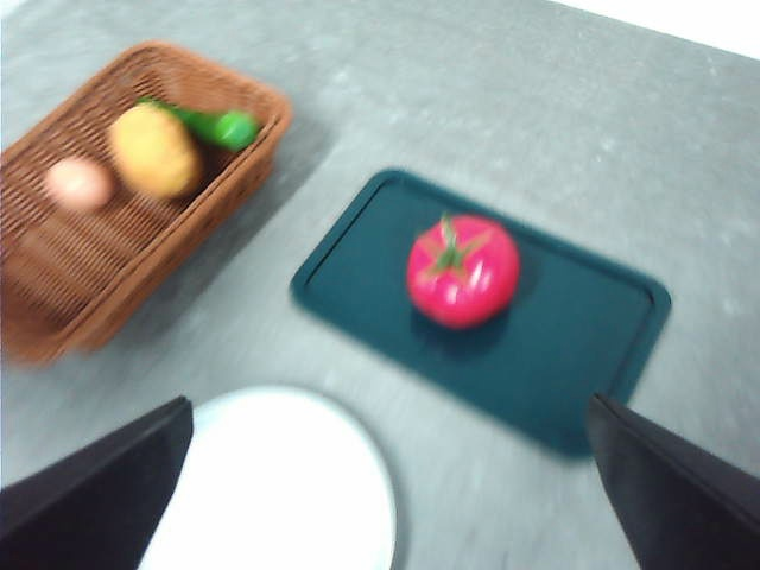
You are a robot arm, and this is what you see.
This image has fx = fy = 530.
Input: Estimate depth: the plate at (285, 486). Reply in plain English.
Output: About 36.7 cm.
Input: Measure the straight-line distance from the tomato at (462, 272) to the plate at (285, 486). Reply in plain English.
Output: 18.9 cm or so.
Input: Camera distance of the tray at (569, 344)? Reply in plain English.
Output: 39.6 cm from the camera.
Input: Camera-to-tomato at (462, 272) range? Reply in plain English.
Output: The tomato at (462, 272) sits about 35.9 cm away.
